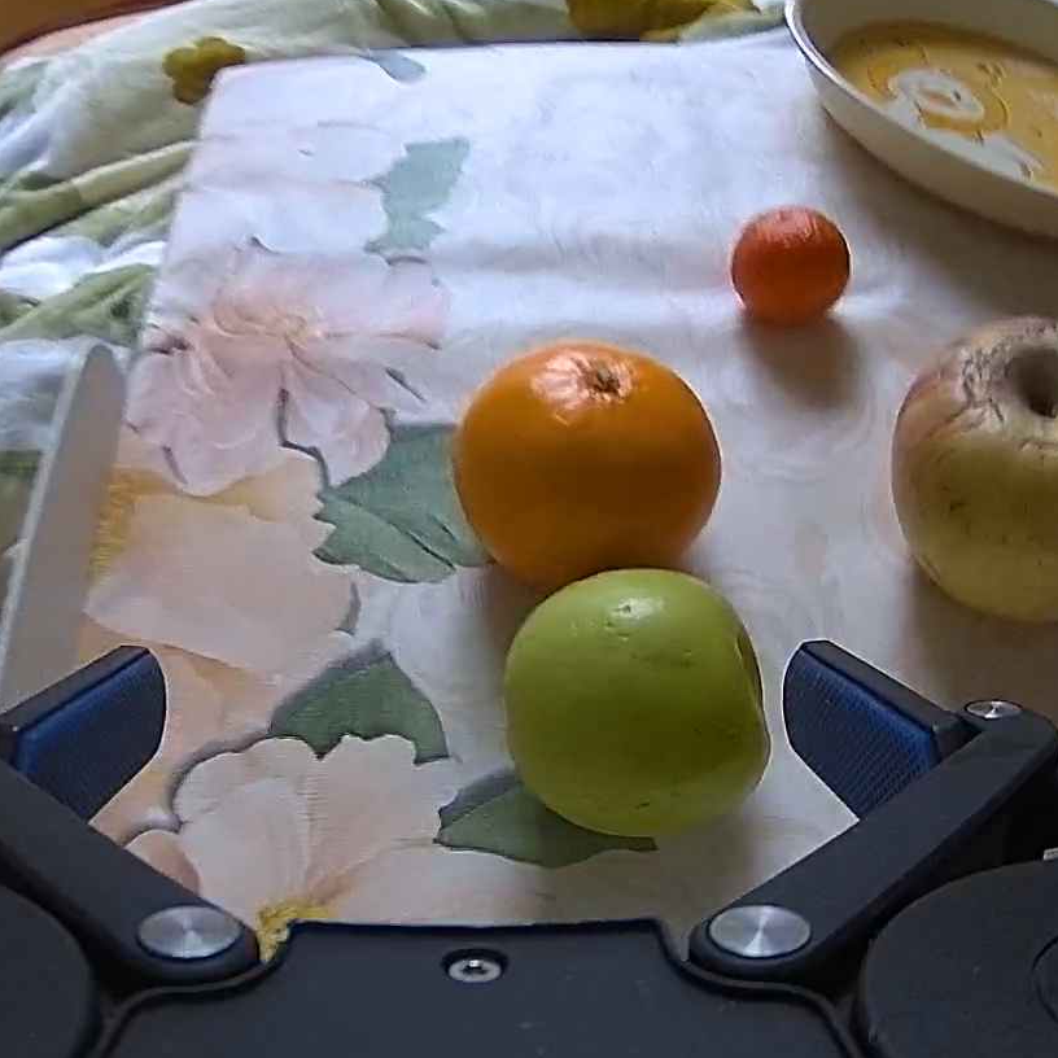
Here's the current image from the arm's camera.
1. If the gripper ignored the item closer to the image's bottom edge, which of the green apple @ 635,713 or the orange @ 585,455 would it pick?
the orange
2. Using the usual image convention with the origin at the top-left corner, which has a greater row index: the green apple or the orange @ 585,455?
the green apple
